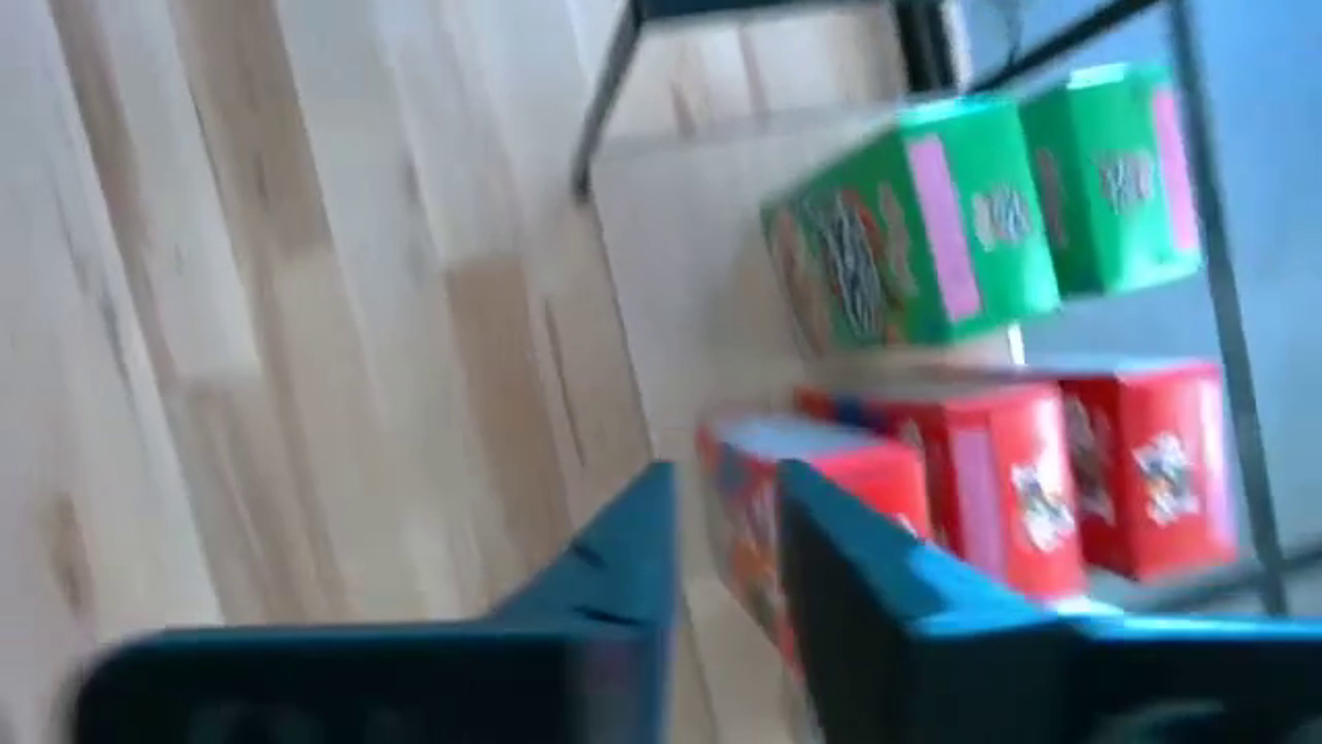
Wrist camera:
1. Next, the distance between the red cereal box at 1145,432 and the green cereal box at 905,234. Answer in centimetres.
Roughly 10.8 centimetres.
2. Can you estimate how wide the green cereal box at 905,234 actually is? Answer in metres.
Somewhere near 0.068 metres.
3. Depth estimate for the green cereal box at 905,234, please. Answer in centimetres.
21.0 centimetres.
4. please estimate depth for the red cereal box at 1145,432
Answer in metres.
I'd estimate 0.223 metres.
